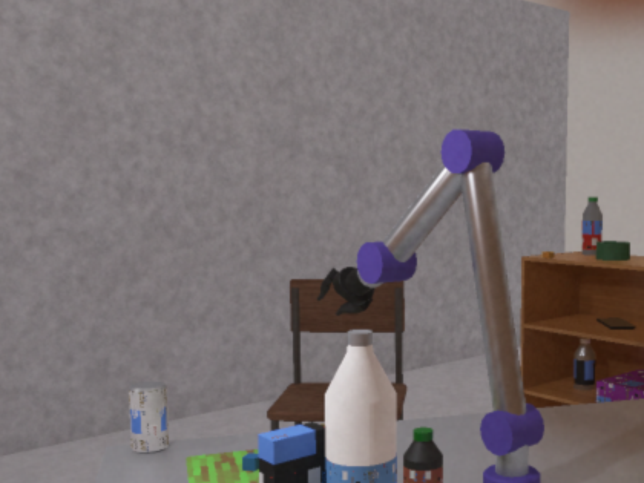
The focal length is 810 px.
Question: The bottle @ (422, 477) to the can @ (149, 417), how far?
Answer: Straight line: 0.59 m.

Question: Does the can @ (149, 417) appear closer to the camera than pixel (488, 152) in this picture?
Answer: no

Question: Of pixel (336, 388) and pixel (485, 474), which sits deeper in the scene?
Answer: It would be pixel (485, 474).

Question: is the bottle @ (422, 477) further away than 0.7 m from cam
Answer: yes

